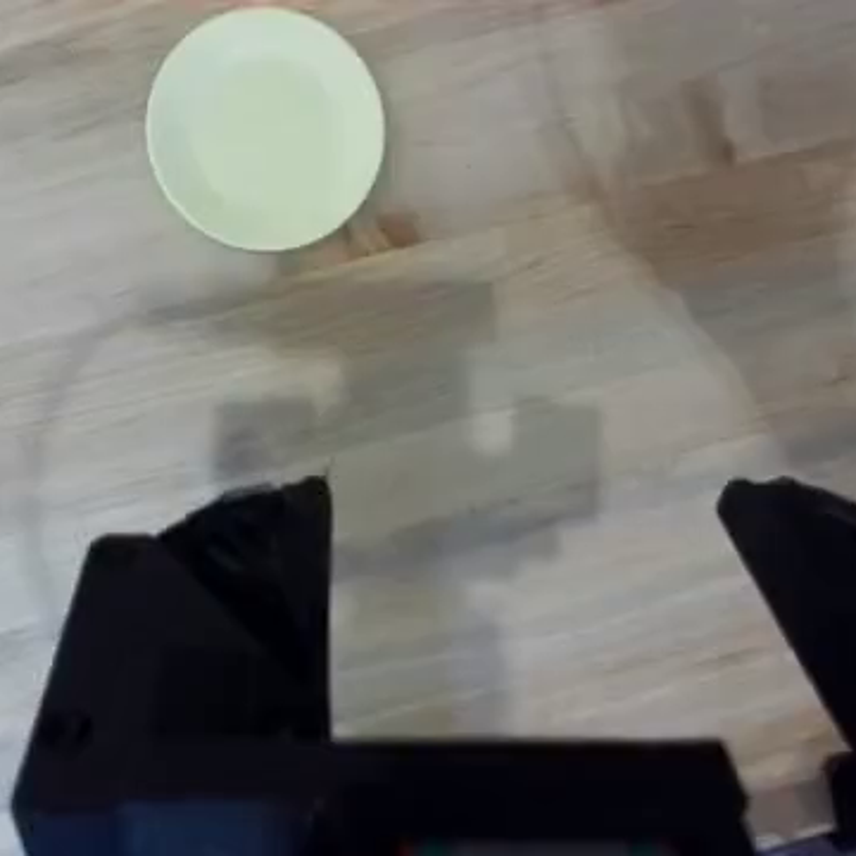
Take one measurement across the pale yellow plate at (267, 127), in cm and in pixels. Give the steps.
Real size ≈ 11.7 cm
Edges: (146, 133), (386, 133)
Size in the image = 386 - 146 = 240 px
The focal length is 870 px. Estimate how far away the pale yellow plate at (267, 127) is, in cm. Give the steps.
Distance = focal length · real size / size in the image = 870 · 11.7 / 240 = 42.4 cm
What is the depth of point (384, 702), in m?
0.453
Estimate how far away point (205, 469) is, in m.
0.439
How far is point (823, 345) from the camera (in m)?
0.448
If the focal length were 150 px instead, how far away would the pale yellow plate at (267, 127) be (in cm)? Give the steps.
Distance = focal length · real size / size in the image = 150 · 11.7 / 240 = 7.3 cm
